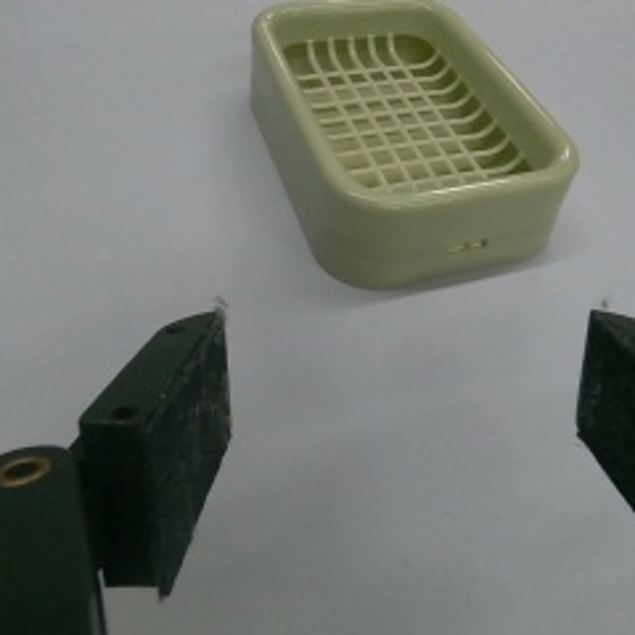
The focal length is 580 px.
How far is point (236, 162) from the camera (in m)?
0.211
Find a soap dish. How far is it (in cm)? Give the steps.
Location: (424, 152)
Endpoints: (275, 160), (536, 103)
Size in pixels = sqrt((536 - 275)^2 + (160 - 103)^2) = 267 px
Real size: about 9.1 cm
Depth = focal length * real size / size in pixels = 580 * 9.1 / 267 = 19.8 cm
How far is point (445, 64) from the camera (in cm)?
22.9
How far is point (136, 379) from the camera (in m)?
0.078
